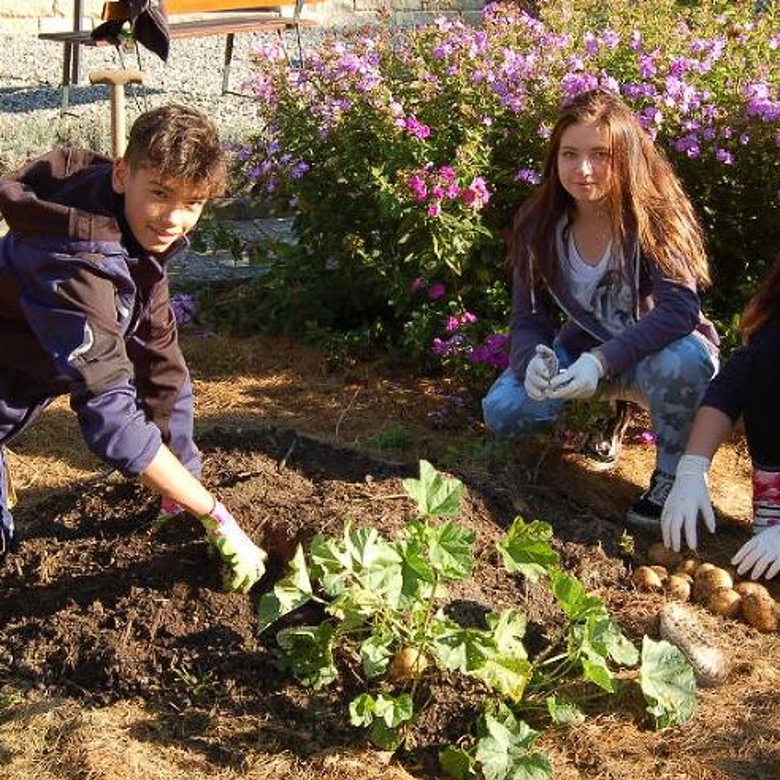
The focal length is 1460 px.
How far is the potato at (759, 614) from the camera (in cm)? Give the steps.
Edge pixels: (759, 589), (759, 631)
Physical span ~ 9.9 cm
Span in pixels = 631 - 589 = 42 px
Depth = focal length * physical span / span in pixels = 1460 * 9.9 / 42 = 344.1 cm
